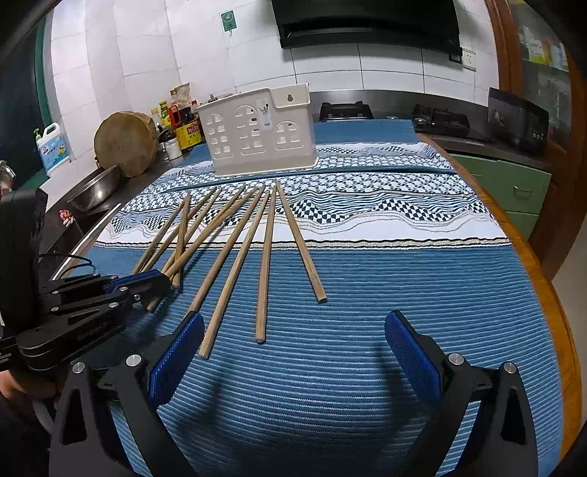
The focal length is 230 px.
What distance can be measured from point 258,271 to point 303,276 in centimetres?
4.3

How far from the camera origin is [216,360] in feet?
0.47

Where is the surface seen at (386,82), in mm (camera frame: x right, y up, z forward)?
(462, 822, 816)

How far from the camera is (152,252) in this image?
26.2cm

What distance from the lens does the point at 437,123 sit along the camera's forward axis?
25.34 inches

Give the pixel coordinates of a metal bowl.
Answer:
(95, 189)

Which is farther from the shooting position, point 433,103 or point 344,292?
point 433,103

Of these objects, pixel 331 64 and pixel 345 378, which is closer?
pixel 345 378

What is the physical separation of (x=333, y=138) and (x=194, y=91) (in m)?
1.04

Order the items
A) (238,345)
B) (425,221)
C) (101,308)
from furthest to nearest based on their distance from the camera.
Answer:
(425,221), (238,345), (101,308)

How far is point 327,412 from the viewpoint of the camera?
107 mm

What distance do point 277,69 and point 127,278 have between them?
3.837 ft

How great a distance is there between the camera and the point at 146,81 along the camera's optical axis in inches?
26.76

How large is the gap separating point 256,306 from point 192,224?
182 mm

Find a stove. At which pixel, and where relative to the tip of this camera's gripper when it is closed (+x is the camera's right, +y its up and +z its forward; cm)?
(345,110), offset (20.1, 56.5, 59.7)

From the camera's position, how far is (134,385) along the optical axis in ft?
0.15

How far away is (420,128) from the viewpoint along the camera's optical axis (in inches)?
24.11

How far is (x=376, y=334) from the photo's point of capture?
5.53 inches

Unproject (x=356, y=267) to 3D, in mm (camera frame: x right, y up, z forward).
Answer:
(55, -15, 188)
